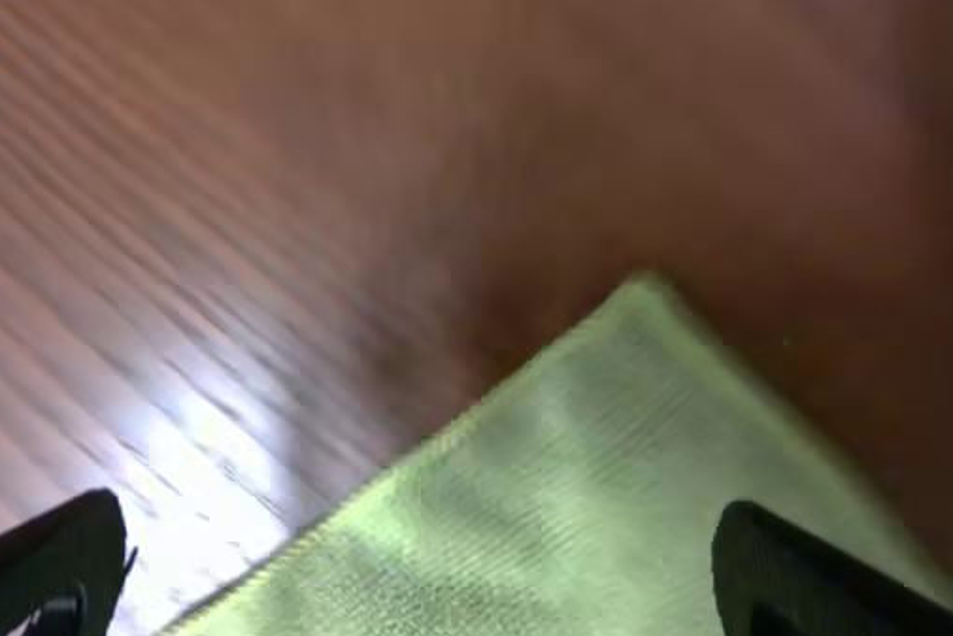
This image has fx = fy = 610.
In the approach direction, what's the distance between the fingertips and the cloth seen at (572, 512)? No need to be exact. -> ~3 cm
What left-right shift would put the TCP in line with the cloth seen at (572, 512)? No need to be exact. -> 3 cm to the right
